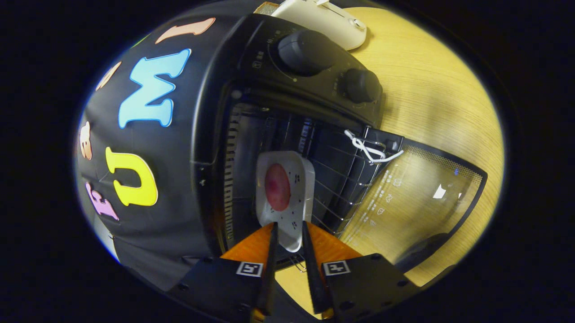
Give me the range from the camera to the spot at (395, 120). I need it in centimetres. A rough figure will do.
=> 14 cm, roughly.
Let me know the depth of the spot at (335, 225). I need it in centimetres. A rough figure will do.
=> The spot at (335, 225) sits about 17 cm away.
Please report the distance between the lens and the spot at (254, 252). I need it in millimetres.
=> Maybe 81 mm.
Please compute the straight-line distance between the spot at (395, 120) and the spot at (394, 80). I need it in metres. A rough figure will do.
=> 0.08 m or so.
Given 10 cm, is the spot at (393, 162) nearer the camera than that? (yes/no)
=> No.
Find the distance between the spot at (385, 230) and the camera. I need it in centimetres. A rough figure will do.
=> Looks like 13 cm.
